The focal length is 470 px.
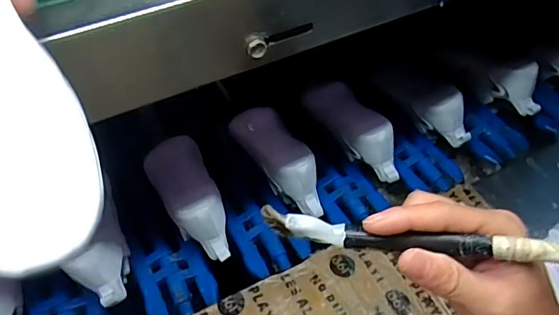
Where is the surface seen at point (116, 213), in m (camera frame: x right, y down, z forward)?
(-0.235, 0.081, 0.678)

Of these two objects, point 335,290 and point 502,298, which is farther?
point 335,290

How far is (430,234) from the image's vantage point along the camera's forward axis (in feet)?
0.903

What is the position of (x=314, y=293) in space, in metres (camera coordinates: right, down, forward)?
(0.043, 0.168, 0.579)

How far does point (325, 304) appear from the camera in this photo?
569 millimetres

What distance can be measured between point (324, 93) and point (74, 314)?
490mm

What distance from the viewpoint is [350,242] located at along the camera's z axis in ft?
0.931

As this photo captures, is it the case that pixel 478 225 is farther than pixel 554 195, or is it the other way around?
pixel 554 195

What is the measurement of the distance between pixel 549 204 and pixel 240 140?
1.517 ft

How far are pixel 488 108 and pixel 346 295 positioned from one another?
48.1 centimetres

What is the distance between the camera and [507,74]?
0.795m

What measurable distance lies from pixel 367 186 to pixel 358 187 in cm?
1.6

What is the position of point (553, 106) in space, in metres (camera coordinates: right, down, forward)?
(0.492, -0.091, 0.842)

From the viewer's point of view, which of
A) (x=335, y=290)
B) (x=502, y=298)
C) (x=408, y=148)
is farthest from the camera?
(x=408, y=148)

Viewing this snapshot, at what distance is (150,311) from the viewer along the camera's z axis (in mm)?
602

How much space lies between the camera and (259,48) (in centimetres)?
37.3

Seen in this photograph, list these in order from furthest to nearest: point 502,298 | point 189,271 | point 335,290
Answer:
point 189,271 > point 335,290 > point 502,298

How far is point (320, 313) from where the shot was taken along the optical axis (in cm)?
56.3

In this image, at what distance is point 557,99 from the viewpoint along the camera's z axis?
2.777ft

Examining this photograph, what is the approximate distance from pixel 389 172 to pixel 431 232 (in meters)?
0.427

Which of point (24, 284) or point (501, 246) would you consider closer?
point (501, 246)

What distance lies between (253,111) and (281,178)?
170mm

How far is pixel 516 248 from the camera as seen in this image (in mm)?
267
